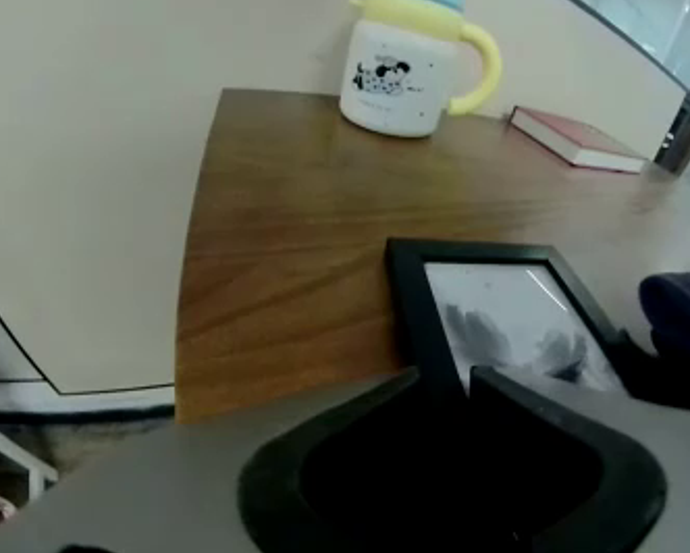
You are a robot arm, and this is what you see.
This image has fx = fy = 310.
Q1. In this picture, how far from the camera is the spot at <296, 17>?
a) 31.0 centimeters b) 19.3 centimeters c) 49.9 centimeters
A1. a)

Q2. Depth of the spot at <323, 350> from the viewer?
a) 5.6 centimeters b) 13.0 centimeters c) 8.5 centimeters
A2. b)

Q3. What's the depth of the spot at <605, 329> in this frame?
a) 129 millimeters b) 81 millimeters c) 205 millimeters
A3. a)

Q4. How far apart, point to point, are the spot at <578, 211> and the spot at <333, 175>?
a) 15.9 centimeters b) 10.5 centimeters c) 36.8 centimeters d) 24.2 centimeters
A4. d)

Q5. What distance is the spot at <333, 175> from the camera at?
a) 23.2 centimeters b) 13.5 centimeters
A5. a)

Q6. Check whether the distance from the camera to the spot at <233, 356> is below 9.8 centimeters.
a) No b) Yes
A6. a)

